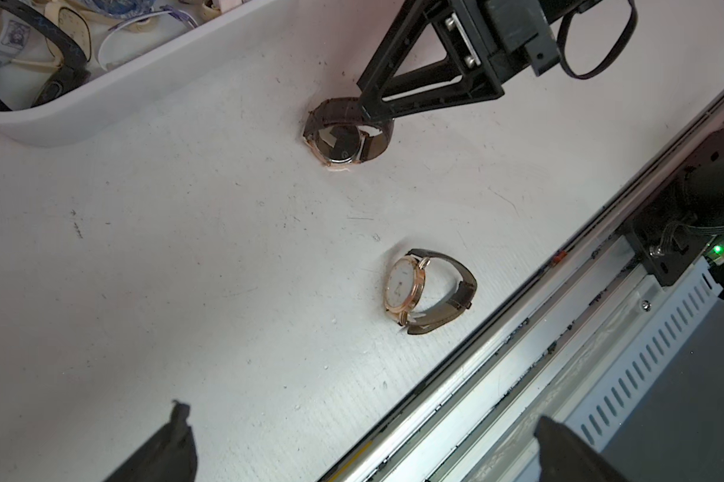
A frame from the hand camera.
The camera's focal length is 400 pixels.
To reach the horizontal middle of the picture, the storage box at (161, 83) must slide right.
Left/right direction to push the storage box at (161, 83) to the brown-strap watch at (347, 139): right.
